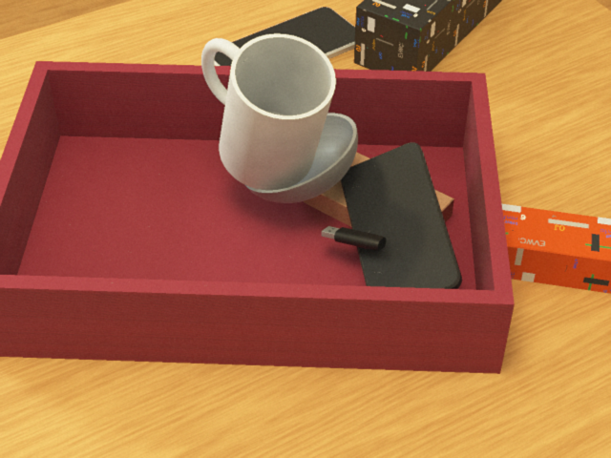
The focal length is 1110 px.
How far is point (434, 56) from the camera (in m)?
1.049
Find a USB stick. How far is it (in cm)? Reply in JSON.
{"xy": [355, 238], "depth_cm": 84.4}
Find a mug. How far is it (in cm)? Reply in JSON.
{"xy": [274, 89], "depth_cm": 87.9}
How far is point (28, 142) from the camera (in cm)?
88.1
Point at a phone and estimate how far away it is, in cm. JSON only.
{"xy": [404, 220], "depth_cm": 85.3}
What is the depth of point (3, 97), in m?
1.026
